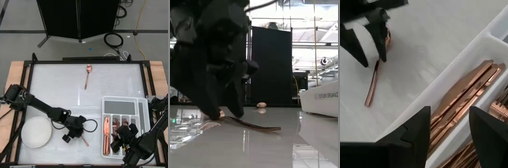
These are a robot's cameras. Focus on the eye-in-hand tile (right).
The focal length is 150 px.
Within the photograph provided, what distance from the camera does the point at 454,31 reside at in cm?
28.2

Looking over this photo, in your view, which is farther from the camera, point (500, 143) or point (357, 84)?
point (357, 84)

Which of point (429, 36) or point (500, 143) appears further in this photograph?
point (429, 36)

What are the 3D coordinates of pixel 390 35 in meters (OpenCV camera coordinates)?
(-0.068, -0.101, 0.319)

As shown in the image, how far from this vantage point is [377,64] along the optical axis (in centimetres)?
29.6

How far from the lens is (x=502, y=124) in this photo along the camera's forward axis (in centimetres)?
7.2

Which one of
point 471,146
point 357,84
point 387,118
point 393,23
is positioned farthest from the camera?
point 393,23

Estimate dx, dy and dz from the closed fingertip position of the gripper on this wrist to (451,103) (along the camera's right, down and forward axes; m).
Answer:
(0.021, 0.009, 0.108)

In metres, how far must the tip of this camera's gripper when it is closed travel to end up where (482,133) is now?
0.033

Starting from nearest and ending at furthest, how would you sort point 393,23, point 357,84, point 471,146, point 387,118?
1. point 471,146
2. point 387,118
3. point 357,84
4. point 393,23

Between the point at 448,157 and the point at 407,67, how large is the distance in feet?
0.535

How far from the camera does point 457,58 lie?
20.1cm

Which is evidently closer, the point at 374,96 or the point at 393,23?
the point at 374,96

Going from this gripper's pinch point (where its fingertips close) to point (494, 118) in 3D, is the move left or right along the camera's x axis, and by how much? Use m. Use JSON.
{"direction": "right", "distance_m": 0.020}

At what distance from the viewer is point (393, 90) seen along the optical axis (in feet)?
0.869

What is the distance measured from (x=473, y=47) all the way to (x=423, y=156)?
0.557ft

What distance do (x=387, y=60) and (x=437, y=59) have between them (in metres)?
0.098

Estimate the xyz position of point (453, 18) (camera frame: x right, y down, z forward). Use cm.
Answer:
(5.9, -13.0, 29.4)

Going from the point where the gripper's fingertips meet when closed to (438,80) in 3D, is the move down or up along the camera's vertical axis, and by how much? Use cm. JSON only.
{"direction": "up", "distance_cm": 2.4}

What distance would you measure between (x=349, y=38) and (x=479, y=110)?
9.94 inches

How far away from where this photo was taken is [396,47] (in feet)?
0.991

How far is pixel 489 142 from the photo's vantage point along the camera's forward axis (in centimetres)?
7.1

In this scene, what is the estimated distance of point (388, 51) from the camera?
30.3 cm

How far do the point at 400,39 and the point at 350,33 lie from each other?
88 millimetres

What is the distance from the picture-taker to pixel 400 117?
190 mm

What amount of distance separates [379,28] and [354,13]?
0.038m

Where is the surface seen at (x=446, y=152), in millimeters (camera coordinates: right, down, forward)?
(27, 84, 181)
